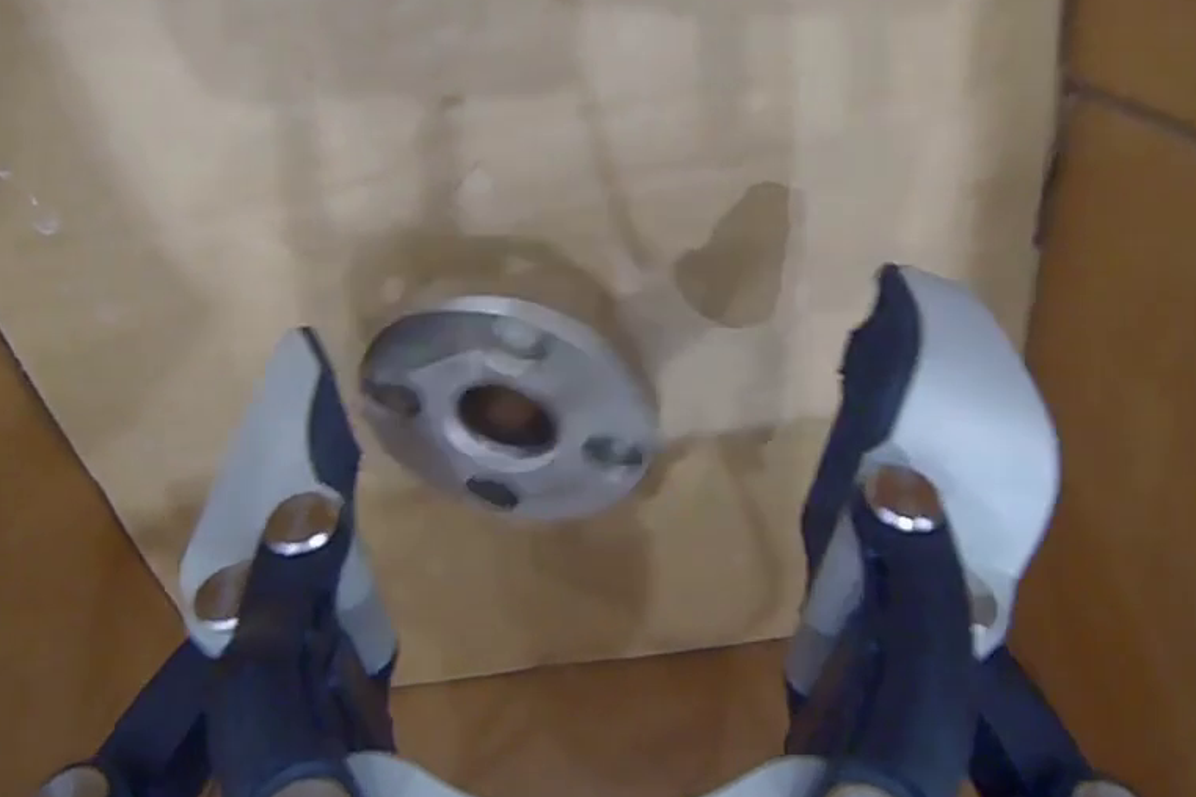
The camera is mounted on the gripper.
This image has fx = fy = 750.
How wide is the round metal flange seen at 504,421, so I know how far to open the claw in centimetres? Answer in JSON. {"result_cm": 6.1}
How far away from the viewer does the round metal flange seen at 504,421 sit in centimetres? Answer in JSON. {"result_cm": 15.3}
